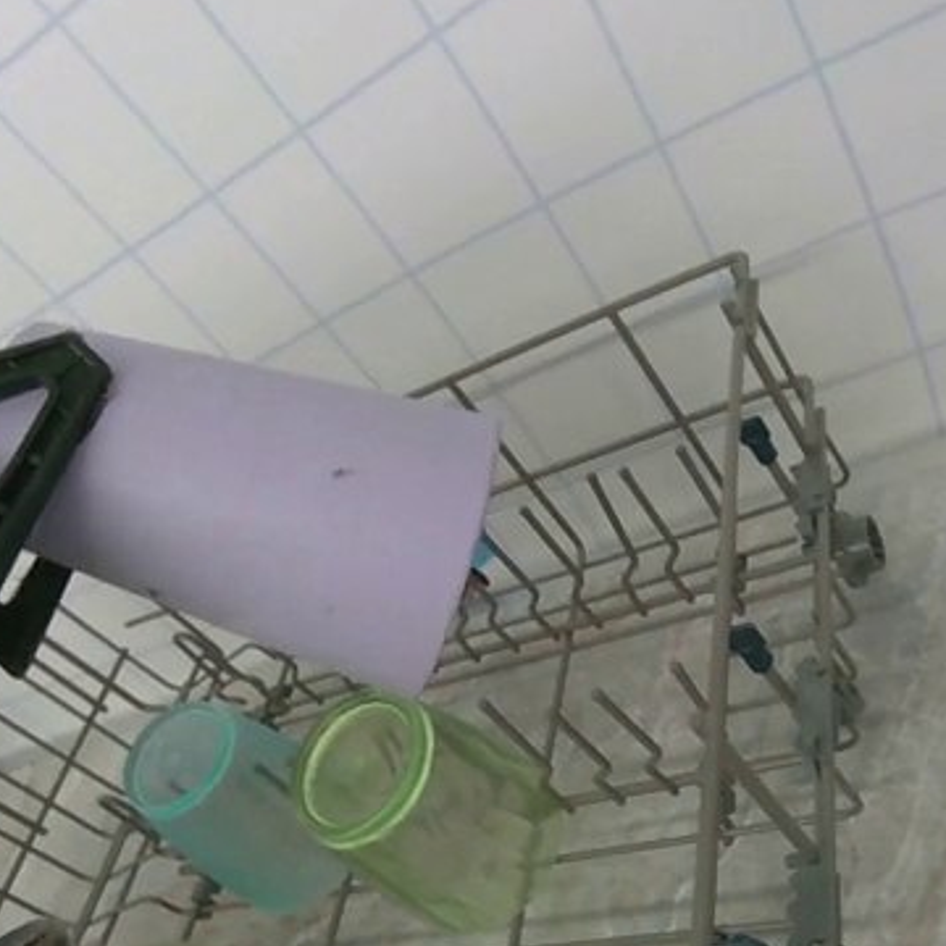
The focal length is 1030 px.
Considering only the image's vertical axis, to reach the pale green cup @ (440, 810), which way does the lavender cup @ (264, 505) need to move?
Down.
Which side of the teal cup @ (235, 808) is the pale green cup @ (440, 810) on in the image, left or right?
Right.
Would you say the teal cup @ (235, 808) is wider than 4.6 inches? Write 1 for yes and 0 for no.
0
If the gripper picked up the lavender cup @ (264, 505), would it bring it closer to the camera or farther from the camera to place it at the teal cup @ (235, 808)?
Farther.
